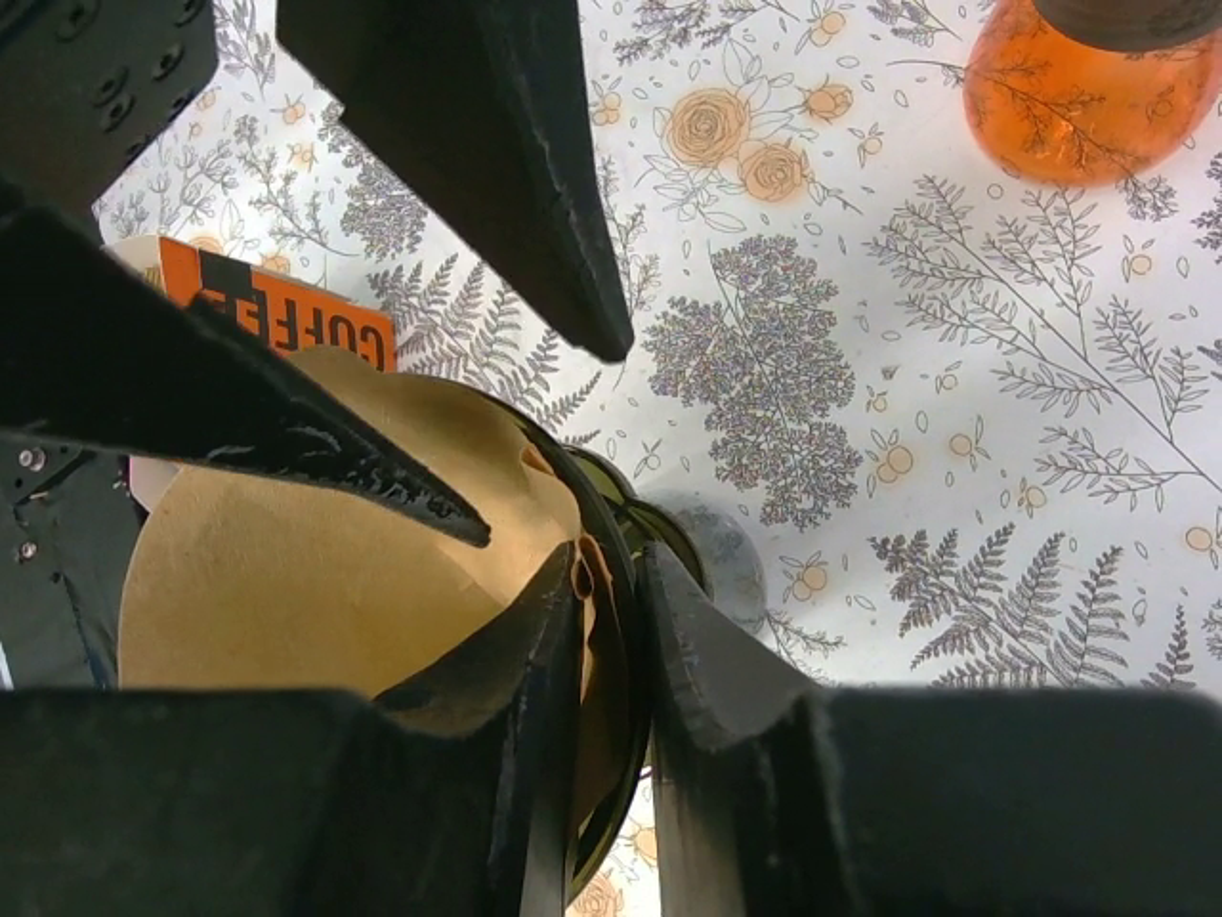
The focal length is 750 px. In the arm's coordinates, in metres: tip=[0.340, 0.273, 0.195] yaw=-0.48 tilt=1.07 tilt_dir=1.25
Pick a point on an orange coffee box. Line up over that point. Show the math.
Orange coffee box: at (270, 316)
Going straight down, the gripper lands at: (735, 581)
Error right in the image: about -0.181 m
Error up in the image: about 0.112 m
Image right, in the arm's axes = (cos(yaw), sin(yaw)) = (cos(-0.48), sin(-0.48)) = (0.887, -0.462)
Image up, in the arm's axes = (-sin(yaw), cos(yaw)) = (0.462, 0.887)
Move = error right * image right + error up * image up = -0.181 * (0.887, -0.462) + 0.112 * (0.462, 0.887) = (-0.109, 0.183) m
New position = tip + move = (0.340, 0.273) + (-0.109, 0.183) = (0.231, 0.456) m
Distance to move = sqrt((-0.109)^2 + 0.183^2) = 0.213 m
Lined up to begin with (within 0.02 m)? 0.213 >= 0.02, so no
